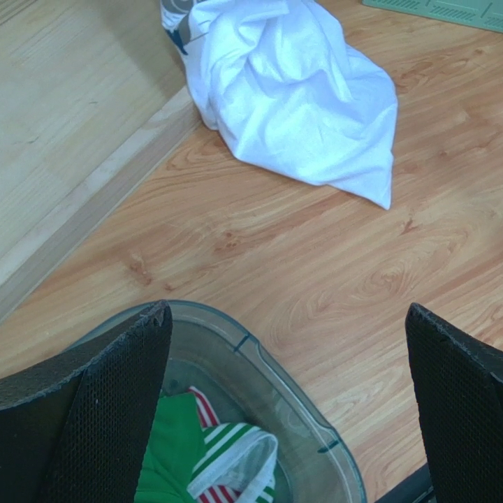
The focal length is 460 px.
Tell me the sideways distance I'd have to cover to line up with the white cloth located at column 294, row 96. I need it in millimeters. right by 2 millimetres
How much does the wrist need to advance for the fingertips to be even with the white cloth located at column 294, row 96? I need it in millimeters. 343 millimetres
